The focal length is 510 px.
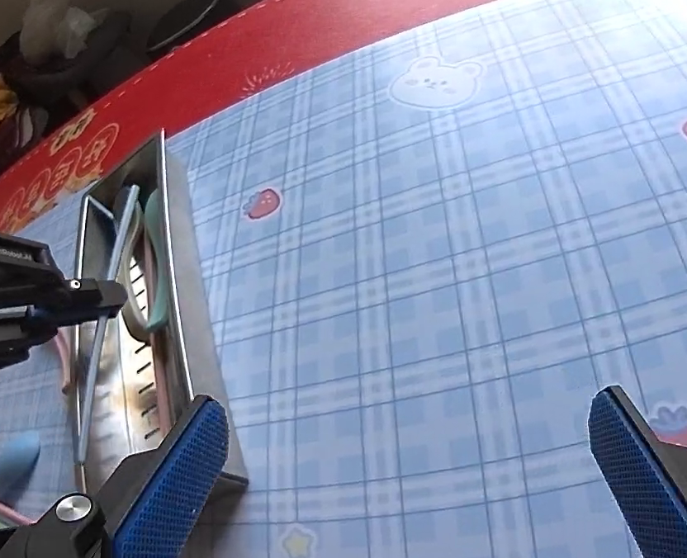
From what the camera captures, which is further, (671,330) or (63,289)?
(63,289)

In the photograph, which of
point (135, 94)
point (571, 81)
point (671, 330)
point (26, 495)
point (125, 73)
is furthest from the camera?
point (125, 73)

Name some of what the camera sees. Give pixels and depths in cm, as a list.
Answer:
- blue plaid tabletop [494,258]: 22.8 cm

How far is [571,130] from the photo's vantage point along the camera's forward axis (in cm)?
24.1

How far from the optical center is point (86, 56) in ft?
3.401

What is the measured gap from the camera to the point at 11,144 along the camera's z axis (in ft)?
3.010

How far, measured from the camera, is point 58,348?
375 mm

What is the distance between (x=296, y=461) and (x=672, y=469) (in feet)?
0.590

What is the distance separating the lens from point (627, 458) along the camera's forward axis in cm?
8.5

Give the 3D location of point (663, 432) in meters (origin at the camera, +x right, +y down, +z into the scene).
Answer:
(0.116, 0.058, 0.155)

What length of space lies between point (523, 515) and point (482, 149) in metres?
0.186

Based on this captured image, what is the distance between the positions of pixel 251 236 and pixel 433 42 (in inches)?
7.36

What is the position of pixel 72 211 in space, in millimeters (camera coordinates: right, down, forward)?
(-290, -69, 485)

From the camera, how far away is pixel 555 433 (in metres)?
0.177

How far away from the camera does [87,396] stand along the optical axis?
267 millimetres

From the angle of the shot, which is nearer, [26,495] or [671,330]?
[671,330]

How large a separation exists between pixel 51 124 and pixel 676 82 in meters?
1.263

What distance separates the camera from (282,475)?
0.740 feet
